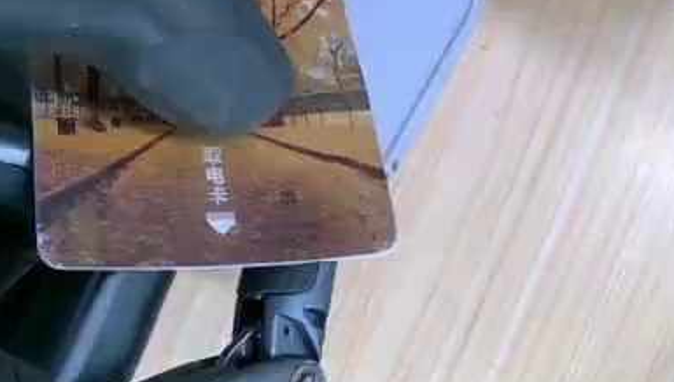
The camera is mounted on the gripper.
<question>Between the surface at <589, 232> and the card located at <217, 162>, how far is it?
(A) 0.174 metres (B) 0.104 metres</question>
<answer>(A) 0.174 metres</answer>
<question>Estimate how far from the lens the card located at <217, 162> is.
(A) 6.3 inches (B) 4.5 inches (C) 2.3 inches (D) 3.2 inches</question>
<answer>(B) 4.5 inches</answer>
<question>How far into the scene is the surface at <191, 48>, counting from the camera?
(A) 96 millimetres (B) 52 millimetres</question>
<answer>(A) 96 millimetres</answer>
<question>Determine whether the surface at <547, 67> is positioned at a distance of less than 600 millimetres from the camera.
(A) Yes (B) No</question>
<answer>(A) Yes</answer>
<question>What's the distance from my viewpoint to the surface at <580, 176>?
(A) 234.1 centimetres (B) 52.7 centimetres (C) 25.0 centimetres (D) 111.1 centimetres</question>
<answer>(C) 25.0 centimetres</answer>
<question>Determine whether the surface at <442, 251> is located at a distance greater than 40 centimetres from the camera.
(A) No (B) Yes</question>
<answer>(A) No</answer>
